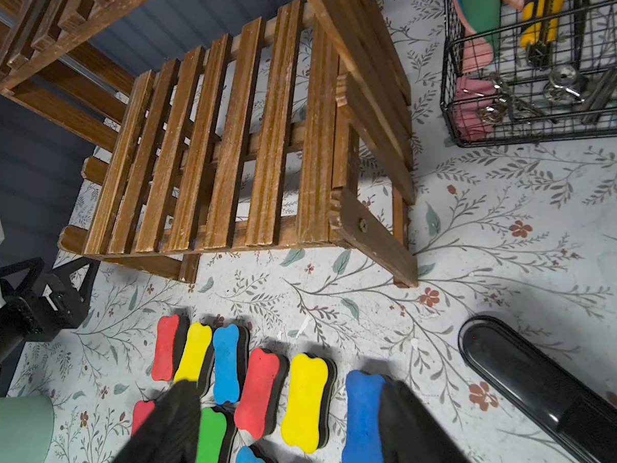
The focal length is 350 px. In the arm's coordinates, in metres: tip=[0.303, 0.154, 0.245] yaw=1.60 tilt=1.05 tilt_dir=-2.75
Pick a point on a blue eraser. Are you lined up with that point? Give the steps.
Blue eraser: pixel (364, 385)
Going straight down, the gripper lands at: (447, 399)
Error right in the image: about -0.060 m
Error up in the image: about 0.009 m
Image right, in the arm's axes = (cos(yaw), sin(yaw)) = (cos(1.60), sin(1.60)) = (-0.029, 1.000)
Image up, in the arm's axes = (-sin(yaw), cos(yaw)) = (-1.000, -0.029)
Move = error right * image right + error up * image up = -0.060 * (-0.029, 1.000) + 0.009 * (-1.000, -0.029) = (-0.007, -0.060) m
New position = tip + move = (0.303, 0.154) + (-0.007, -0.060) = (0.296, 0.094) m
Length of the move = sqrt((-0.007)^2 + (-0.060)^2) = 0.060 m
Lined up (within 0.02 m)? 0.060 >= 0.02, so no
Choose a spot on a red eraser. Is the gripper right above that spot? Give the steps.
Red eraser: pixel (264, 372)
Going straight down, the gripper lands at: (447, 399)
Error right in the image: about -0.162 m
Error up in the image: about 0.020 m
Image right, in the arm's axes = (cos(yaw), sin(yaw)) = (cos(1.60), sin(1.60)) = (-0.029, 1.000)
Image up, in the arm's axes = (-sin(yaw), cos(yaw)) = (-1.000, -0.029)
Move = error right * image right + error up * image up = -0.162 * (-0.029, 1.000) + 0.020 * (-1.000, -0.029) = (-0.015, -0.163) m
New position = tip + move = (0.303, 0.154) + (-0.015, -0.163) = (0.288, -0.009) m
Length of the move = sqrt((-0.015)^2 + (-0.163)^2) = 0.164 m
Lined up (within 0.02 m)? 0.164 >= 0.02, so no
